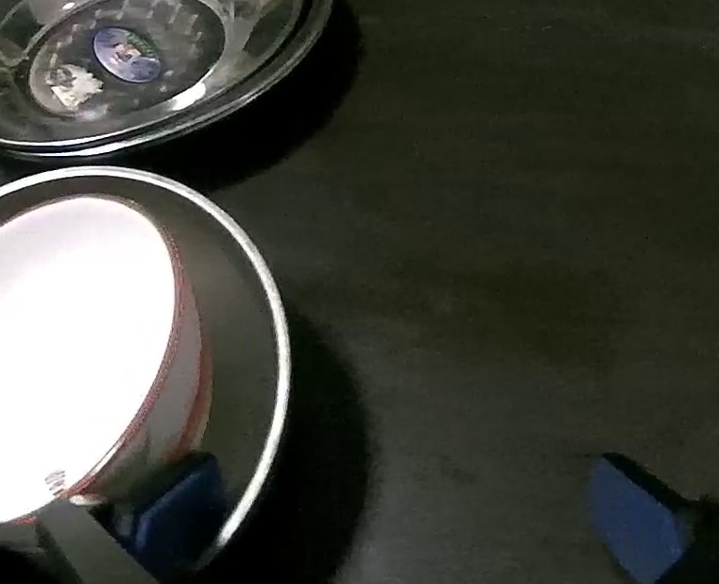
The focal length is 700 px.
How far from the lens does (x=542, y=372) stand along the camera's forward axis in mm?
214

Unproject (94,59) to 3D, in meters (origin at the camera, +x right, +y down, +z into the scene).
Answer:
(-0.115, -0.100, 0.276)

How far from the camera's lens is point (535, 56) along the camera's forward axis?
291 mm

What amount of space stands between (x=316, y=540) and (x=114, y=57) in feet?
0.696

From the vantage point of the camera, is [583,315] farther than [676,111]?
No

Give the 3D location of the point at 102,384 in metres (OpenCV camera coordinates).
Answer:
(-0.048, 0.017, 0.125)

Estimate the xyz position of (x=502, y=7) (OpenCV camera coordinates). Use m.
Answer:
(0.066, -0.135, 0.309)

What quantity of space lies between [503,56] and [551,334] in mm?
136

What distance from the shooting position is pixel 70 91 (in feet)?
0.872

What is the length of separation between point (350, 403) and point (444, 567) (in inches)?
2.24

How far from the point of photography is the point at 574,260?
23.5 cm

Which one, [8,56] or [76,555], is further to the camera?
[8,56]

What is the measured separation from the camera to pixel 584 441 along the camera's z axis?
0.663ft

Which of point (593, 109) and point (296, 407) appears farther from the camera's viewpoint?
point (593, 109)

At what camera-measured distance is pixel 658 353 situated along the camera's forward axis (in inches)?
8.52

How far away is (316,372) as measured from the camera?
0.216m

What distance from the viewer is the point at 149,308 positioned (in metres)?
0.131

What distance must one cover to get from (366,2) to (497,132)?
10.0 cm

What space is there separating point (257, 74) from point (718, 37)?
0.230 metres

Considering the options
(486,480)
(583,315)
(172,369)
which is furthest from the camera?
(583,315)

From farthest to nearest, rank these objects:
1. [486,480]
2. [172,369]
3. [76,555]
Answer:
[486,480]
[172,369]
[76,555]

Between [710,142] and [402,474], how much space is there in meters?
0.190

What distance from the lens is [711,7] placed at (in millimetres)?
317
